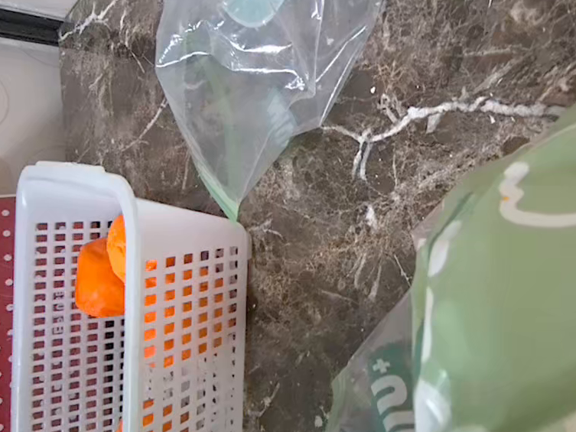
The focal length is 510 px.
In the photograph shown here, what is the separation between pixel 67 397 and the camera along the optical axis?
0.59 metres

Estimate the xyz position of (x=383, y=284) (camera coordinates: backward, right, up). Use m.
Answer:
(-0.326, 0.062, -0.040)

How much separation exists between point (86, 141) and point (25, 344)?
0.899 feet

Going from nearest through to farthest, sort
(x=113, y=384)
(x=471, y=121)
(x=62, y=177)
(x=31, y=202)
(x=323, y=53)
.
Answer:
(x=471, y=121) → (x=323, y=53) → (x=62, y=177) → (x=31, y=202) → (x=113, y=384)

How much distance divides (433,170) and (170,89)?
0.657 feet

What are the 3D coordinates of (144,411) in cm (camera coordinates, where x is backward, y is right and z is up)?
(-38.0, -8.4, -11.6)

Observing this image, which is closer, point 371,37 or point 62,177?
point 371,37

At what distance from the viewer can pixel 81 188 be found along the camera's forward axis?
1.624 feet

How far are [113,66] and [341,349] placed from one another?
0.47m

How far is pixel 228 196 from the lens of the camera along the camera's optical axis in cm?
36.8

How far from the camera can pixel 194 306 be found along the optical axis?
0.40 meters

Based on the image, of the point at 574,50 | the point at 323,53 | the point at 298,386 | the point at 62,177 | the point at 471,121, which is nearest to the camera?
the point at 574,50

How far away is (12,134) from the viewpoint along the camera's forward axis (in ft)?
2.83

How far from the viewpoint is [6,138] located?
2.816ft

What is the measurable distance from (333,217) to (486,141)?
5.27 inches

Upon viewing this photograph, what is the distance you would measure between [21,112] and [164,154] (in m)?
0.40

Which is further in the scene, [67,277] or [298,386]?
[67,277]

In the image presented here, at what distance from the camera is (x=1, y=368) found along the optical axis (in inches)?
24.60

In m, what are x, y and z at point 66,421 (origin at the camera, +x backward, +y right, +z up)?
(-0.590, -0.197, -0.182)

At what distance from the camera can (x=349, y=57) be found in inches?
13.10

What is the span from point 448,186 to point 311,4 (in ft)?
0.41

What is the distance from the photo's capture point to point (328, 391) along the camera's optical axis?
1.227 feet

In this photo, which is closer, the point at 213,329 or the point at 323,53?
the point at 323,53
